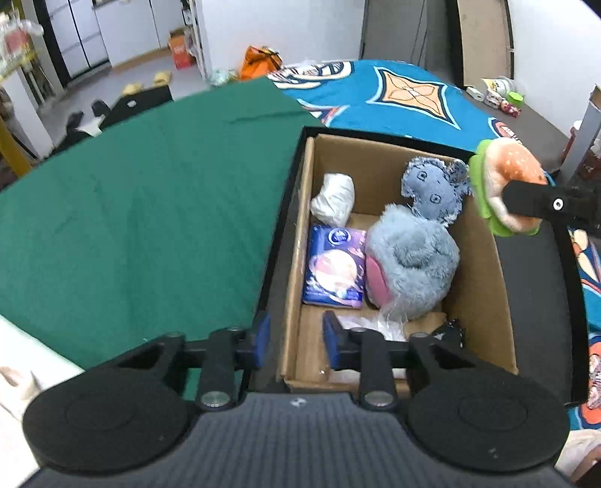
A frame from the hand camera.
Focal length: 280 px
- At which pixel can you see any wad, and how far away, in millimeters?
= 334,193, 242 mm
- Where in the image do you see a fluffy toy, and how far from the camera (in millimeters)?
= 413,258, 205 mm
